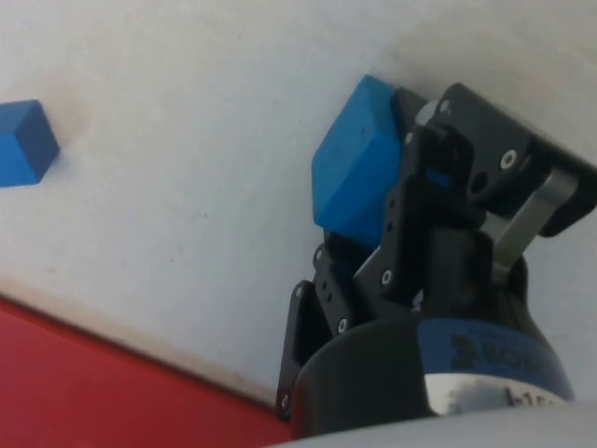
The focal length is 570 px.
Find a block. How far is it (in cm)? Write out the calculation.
Position in the image: (30, 148)
Edge pixels: (29, 100), (29, 184)
Size in the image = 184 - 100 = 84 px
True size ≈ 4.0 cm
Depth = focal length * true size / size in the image = 570 * 4.0 / 84 = 27.1 cm
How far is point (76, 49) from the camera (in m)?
0.254
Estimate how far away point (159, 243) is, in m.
0.325
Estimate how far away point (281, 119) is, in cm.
27.3
